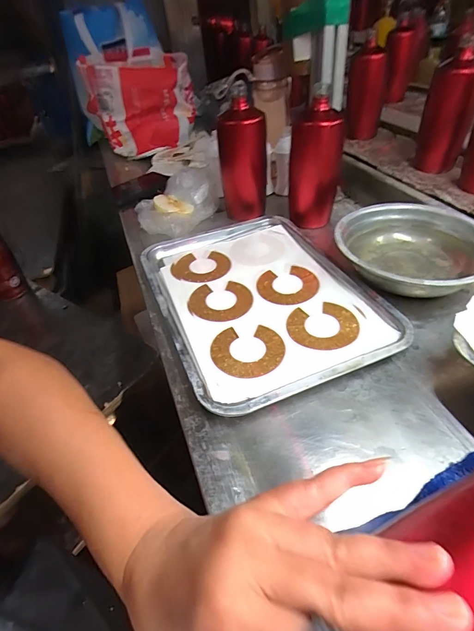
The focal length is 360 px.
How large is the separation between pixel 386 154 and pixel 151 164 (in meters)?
0.59

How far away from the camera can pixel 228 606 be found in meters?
0.14

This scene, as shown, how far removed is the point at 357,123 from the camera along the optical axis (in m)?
0.85

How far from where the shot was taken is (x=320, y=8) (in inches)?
21.44

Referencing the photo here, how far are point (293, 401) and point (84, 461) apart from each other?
0.20 m

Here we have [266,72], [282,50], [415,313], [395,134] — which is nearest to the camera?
[415,313]

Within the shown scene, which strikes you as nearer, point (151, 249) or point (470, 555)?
point (470, 555)

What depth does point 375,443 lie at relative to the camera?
1.067 ft

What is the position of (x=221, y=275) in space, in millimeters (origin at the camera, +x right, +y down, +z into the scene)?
(-22, -59, 524)

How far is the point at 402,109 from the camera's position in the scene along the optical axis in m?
1.11

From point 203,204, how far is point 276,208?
181 mm

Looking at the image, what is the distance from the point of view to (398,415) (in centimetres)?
34.6

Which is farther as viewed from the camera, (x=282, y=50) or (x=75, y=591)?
(x=282, y=50)

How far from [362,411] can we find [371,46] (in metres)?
0.84

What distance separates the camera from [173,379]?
0.39 meters

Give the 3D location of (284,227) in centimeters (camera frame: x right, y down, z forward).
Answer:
(8.0, -15.0, 60.4)

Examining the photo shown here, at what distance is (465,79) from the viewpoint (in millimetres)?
614

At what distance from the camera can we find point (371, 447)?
32.3cm

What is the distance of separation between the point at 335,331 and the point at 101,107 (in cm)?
99.5

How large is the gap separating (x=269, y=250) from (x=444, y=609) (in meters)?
0.47

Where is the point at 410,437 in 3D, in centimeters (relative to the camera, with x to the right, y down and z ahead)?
(16.0, 11.2, 32.9)

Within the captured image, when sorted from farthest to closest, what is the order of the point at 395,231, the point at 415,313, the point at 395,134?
the point at 395,134 > the point at 395,231 > the point at 415,313

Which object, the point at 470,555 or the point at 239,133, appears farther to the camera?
the point at 239,133
